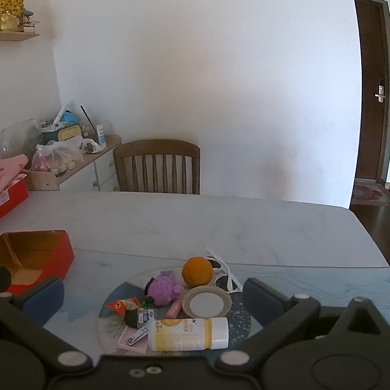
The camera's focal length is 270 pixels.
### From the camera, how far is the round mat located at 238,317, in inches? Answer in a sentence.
The range from the camera to the round mat located at 238,317 is 15.6 in.

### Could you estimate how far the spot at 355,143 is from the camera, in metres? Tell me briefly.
The spot at 355,143 is at a depth of 1.277 m.

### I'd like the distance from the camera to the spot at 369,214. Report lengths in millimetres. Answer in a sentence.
The range from the camera to the spot at 369,214 is 2243 mm.

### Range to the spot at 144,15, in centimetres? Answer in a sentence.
Seen from the camera, the spot at 144,15 lies at a depth of 116.7 cm.

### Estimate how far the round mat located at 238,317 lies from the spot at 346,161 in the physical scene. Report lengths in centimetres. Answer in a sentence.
The estimated distance from the round mat located at 238,317 to the spot at 346,161 is 125.5 cm.

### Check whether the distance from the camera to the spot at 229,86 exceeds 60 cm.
Yes.

